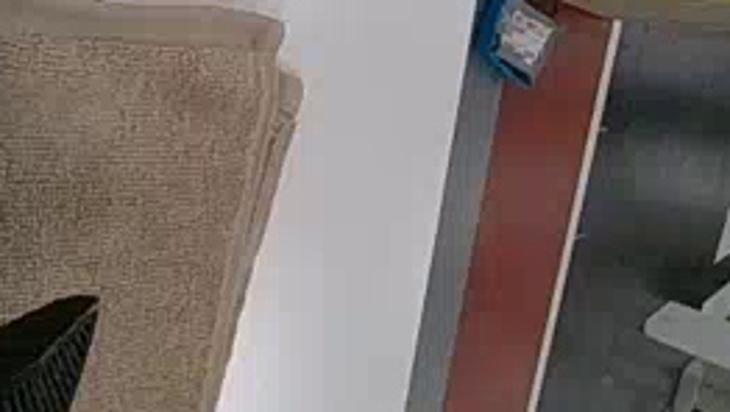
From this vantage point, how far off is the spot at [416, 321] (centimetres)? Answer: around 38.7 centimeters
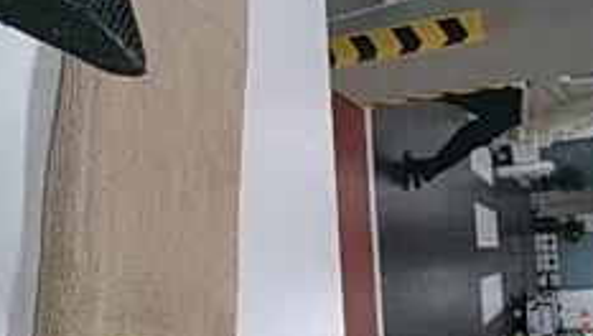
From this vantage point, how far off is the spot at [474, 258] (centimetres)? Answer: around 589.7 centimeters
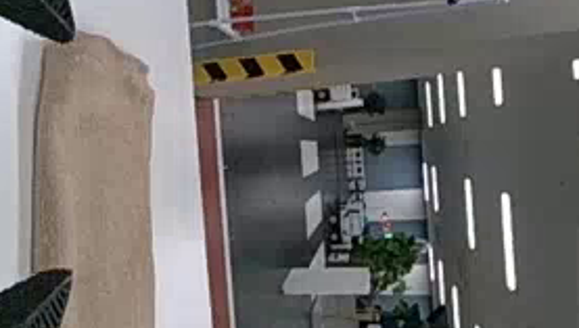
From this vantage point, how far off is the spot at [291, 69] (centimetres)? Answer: around 213.6 centimeters
